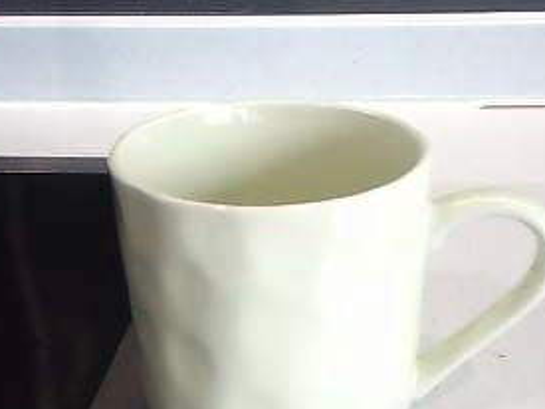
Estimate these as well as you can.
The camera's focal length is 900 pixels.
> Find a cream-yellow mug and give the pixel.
(x=276, y=292)
